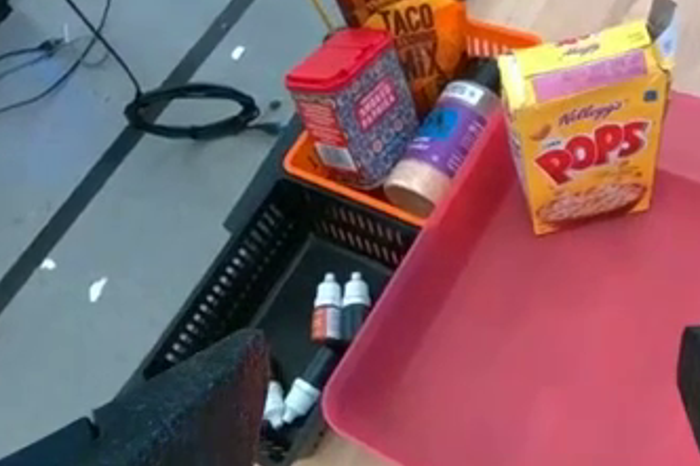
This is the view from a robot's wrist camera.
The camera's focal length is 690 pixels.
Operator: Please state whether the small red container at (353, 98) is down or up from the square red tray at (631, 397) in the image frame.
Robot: Up
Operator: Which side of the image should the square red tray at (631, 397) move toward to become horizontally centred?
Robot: Left
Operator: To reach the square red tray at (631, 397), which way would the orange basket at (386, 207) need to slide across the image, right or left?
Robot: Right
